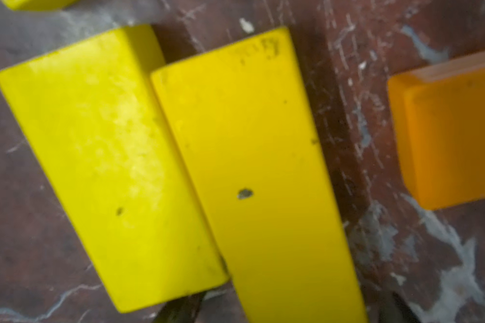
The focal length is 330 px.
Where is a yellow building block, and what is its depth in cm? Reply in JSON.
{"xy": [233, 94], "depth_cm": 6.8}
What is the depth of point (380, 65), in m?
0.081
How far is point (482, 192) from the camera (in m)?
0.074
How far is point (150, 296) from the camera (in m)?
0.082
